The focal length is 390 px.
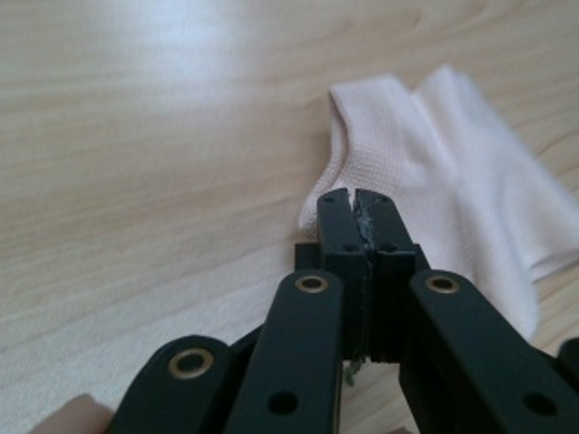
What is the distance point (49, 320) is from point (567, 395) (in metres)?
0.109

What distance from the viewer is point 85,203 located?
0.392 feet

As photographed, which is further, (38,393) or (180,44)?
(180,44)

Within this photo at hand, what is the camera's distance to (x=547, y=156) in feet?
0.528

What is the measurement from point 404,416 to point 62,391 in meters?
0.084

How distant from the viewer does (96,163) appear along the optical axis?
0.127m

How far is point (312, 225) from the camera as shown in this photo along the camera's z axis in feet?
0.412

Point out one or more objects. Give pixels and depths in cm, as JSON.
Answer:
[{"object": "folded sock", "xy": [456, 181], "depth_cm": 11.7}]

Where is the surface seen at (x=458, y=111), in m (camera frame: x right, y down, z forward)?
(0.057, -0.035, 0.128)

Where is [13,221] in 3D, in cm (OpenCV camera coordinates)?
(-7.7, 0.1, 11.3)

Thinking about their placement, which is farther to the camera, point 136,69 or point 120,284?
point 136,69

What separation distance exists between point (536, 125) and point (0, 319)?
207 millimetres

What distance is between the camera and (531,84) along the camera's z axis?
18.6 centimetres

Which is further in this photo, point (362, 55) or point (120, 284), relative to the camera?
point (362, 55)

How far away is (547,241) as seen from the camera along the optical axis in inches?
4.77

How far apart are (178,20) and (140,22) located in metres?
0.015

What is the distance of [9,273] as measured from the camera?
0.348 ft

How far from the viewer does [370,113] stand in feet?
0.391
